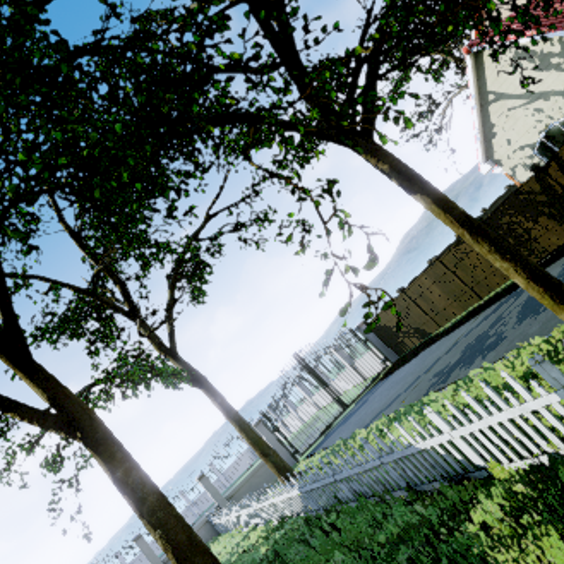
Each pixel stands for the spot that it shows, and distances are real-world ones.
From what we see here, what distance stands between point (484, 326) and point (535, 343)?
20.0 ft

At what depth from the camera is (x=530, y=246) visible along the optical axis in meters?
19.5

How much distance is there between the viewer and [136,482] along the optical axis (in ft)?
20.0

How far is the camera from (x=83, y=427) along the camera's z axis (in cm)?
620

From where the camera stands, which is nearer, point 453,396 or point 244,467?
point 453,396

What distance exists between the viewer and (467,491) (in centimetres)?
752

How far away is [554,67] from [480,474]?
1621cm

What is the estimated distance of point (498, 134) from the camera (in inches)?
852

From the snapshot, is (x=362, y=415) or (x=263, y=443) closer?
(x=263, y=443)

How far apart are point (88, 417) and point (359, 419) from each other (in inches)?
642

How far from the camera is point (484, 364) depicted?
12499 mm

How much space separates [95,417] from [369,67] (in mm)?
6218

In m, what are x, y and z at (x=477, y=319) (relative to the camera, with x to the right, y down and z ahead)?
(6.28, 1.22, 19.46)

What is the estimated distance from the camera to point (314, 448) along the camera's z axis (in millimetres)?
24427

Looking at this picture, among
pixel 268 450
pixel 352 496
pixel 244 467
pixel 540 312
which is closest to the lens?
pixel 352 496

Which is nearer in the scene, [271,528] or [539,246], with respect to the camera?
[271,528]

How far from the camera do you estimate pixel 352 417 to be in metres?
23.3

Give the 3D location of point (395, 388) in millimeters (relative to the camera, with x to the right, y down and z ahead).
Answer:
(3888, 3816, 20836)

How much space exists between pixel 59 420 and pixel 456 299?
19.3 m

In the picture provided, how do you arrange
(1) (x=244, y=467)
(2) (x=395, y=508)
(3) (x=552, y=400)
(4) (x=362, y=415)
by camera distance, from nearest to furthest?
(3) (x=552, y=400) < (2) (x=395, y=508) < (4) (x=362, y=415) < (1) (x=244, y=467)

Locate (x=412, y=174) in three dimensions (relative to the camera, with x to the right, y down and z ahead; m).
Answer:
(1.77, -1.54, 8.07)

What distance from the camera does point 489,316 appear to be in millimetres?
18190

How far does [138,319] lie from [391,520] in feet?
39.1
